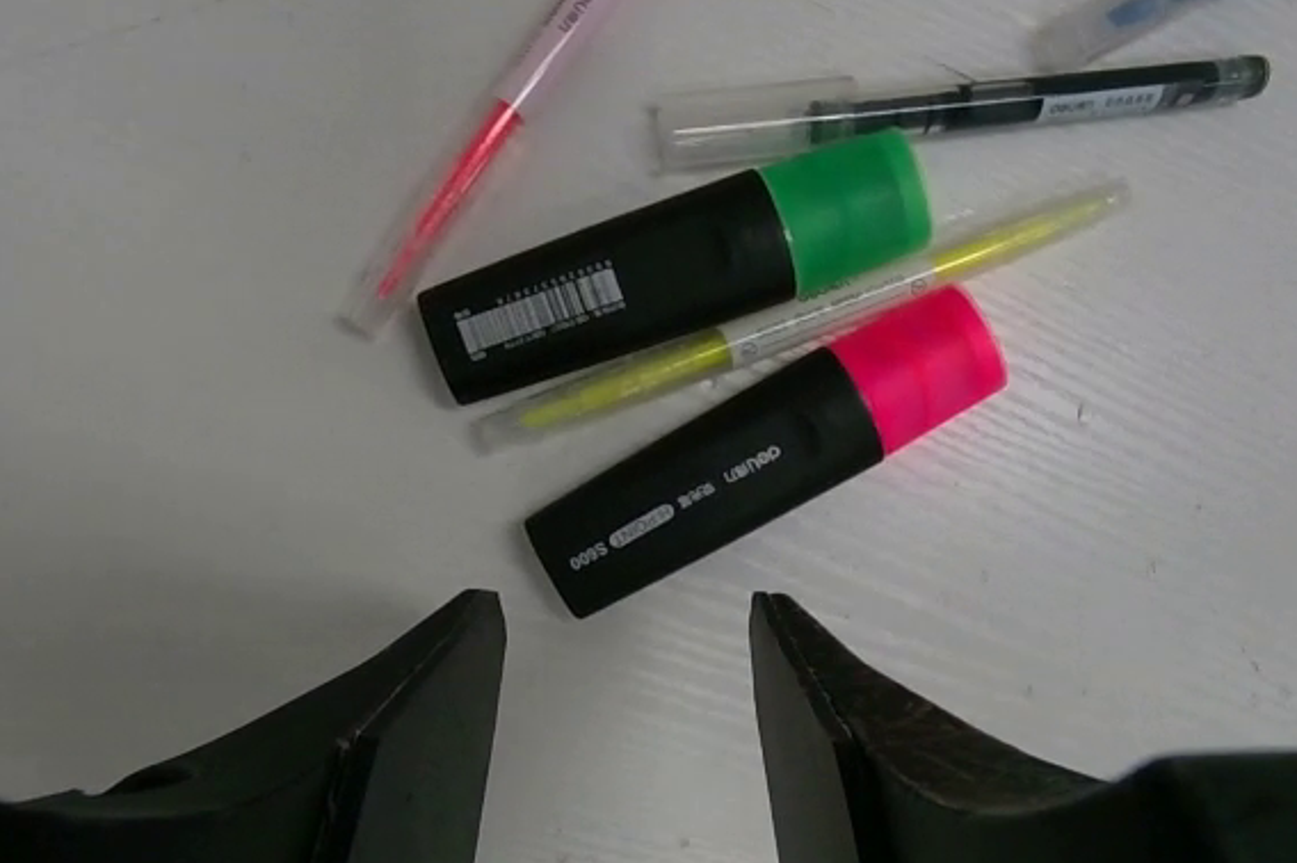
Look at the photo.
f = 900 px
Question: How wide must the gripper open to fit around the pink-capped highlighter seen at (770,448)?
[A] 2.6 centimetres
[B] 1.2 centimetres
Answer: A

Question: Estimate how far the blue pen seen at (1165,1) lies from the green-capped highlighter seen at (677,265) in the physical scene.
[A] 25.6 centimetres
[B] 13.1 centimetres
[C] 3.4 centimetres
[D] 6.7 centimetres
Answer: B

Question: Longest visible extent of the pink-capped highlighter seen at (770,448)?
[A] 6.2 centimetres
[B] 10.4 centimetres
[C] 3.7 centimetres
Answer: B

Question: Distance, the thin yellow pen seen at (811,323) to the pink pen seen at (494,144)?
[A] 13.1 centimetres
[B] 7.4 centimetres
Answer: B

